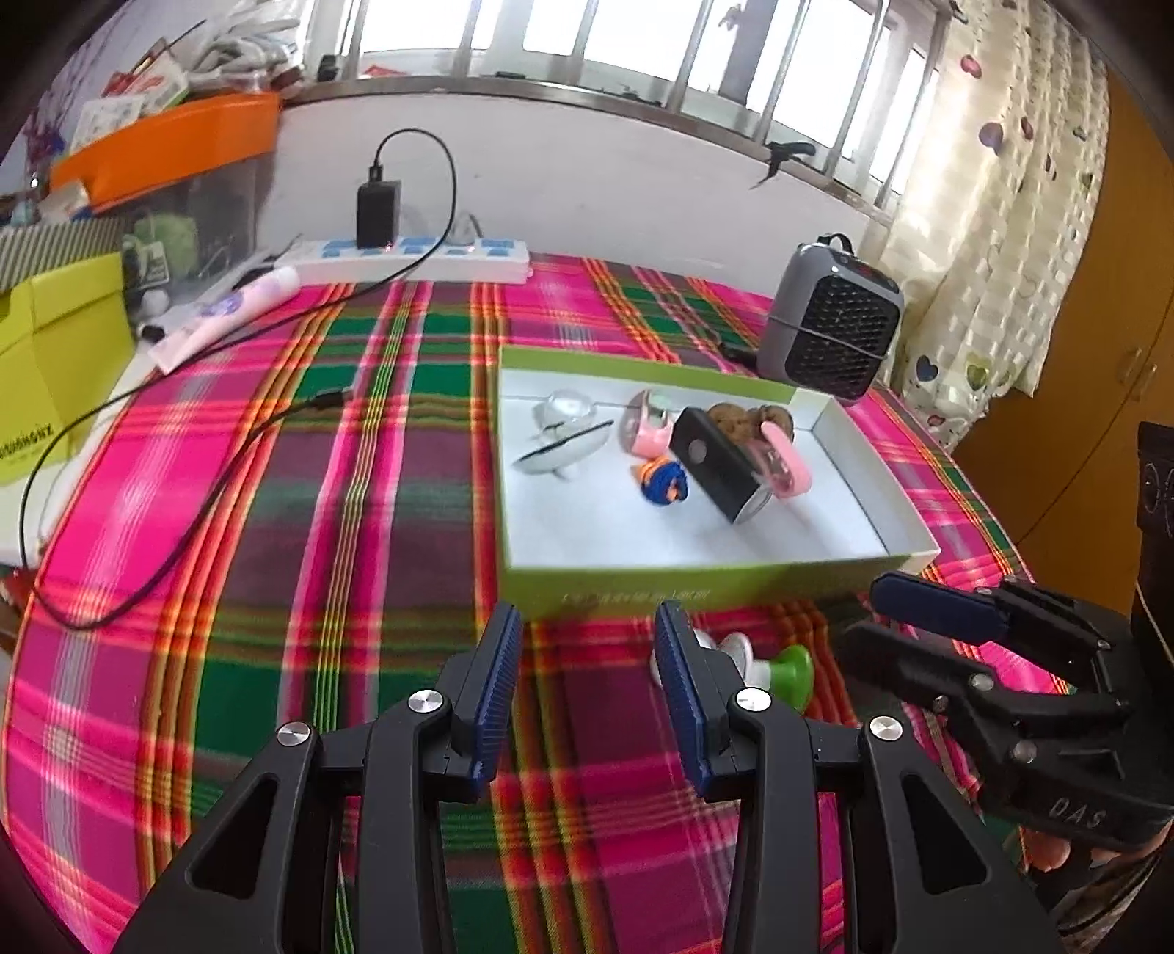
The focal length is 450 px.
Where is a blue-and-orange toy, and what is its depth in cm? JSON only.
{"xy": [661, 481], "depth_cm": 21.7}
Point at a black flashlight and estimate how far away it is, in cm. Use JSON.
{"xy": [716, 467], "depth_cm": 22.8}
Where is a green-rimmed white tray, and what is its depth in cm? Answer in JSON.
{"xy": [844, 441], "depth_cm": 28.3}
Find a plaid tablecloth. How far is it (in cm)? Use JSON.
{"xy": [294, 514], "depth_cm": 17.5}
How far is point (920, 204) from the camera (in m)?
0.464
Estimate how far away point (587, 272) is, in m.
0.459
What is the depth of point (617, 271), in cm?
48.4
